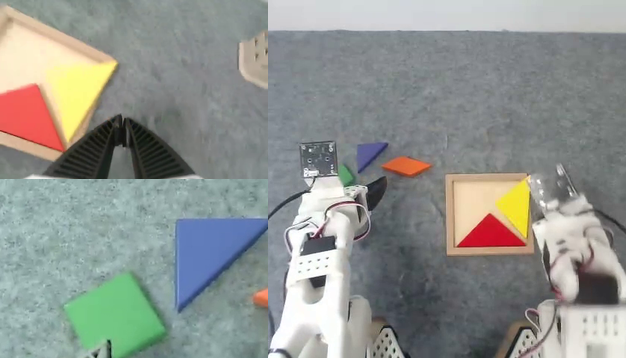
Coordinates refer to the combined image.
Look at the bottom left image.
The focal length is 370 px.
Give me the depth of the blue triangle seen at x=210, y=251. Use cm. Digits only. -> 16.7
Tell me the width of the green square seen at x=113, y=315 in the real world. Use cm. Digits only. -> 3.4
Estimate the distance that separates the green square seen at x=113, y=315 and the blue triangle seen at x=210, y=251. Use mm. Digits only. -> 52
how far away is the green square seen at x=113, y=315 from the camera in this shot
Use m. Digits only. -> 0.157
